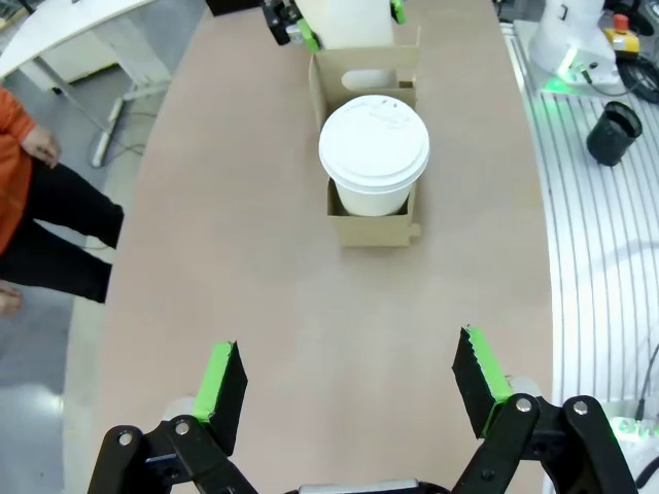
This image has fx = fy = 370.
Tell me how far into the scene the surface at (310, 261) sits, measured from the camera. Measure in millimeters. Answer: 461 mm
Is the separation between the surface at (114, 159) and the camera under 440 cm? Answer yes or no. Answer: yes
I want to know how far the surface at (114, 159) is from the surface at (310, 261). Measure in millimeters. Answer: 1829 mm
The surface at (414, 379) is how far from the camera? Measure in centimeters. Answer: 39.1 cm
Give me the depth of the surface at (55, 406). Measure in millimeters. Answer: 1464 mm
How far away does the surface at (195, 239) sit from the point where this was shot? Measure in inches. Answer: 20.0 in
